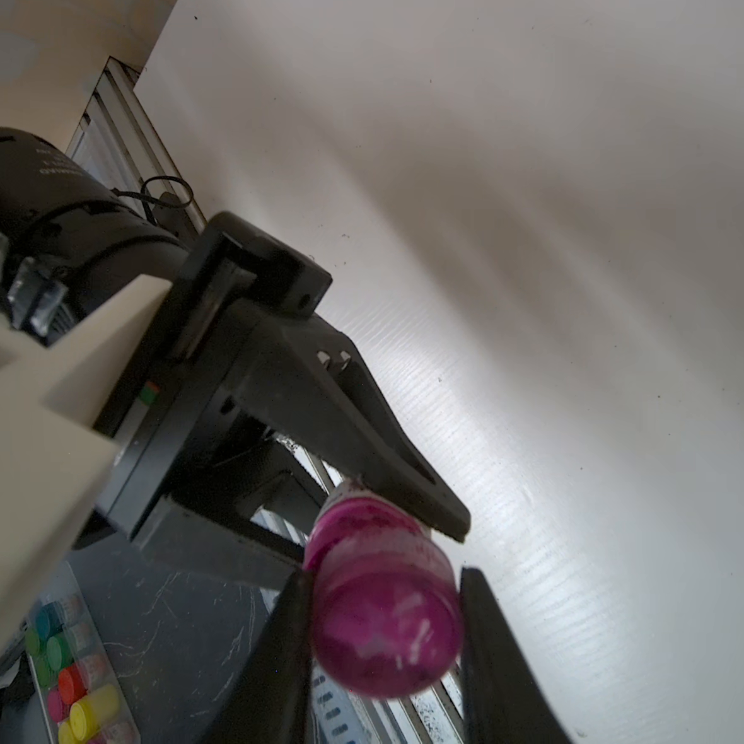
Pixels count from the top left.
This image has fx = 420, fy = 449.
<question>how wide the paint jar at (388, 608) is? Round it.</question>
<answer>3 centimeters</answer>
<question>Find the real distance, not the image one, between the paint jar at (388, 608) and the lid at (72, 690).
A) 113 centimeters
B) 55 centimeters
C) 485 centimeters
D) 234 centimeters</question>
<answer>B</answer>
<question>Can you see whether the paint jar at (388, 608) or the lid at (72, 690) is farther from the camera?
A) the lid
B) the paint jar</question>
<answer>A</answer>
